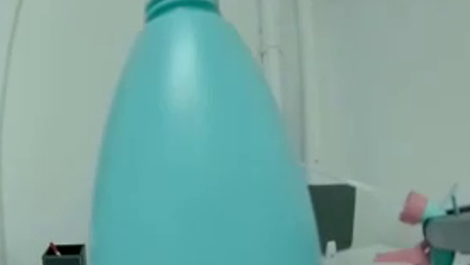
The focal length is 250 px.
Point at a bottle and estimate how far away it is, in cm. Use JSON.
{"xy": [206, 252], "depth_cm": 5.2}
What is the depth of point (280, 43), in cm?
98.2
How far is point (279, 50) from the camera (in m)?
0.970
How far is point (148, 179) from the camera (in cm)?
5.8
